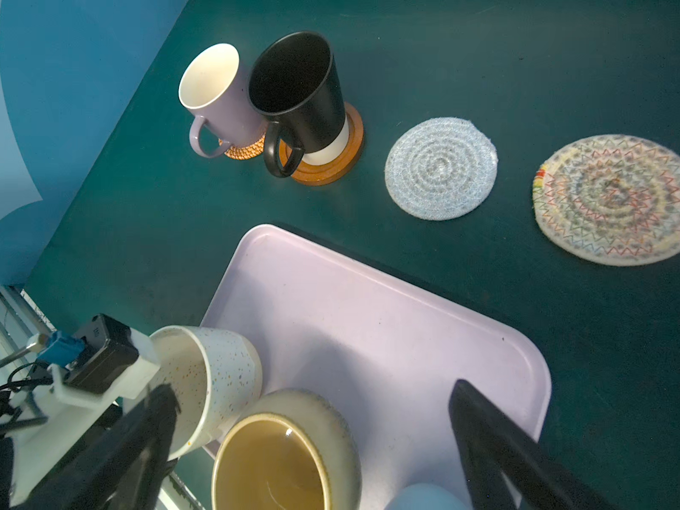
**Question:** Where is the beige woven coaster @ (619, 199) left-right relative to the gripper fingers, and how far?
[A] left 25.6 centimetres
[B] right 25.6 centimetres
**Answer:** B

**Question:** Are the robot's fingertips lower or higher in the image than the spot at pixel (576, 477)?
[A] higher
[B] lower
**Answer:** A

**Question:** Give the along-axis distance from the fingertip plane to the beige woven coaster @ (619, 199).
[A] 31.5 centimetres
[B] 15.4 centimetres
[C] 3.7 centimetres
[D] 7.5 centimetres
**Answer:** B

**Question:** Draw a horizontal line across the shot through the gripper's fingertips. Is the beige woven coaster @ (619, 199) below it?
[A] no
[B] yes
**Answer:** A

